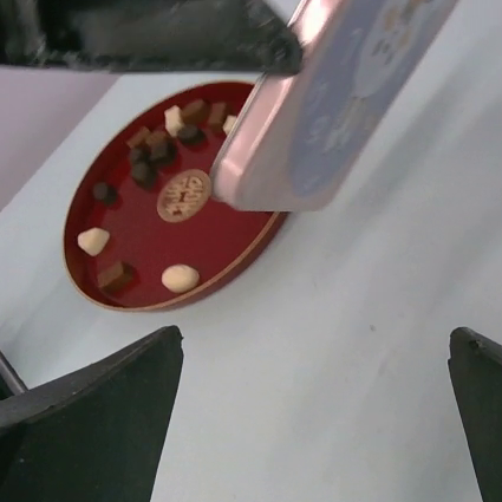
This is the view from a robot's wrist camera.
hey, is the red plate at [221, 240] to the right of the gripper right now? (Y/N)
N
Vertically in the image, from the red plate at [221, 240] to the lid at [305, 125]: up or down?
up
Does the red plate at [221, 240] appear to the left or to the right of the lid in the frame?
left
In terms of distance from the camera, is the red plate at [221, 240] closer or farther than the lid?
farther
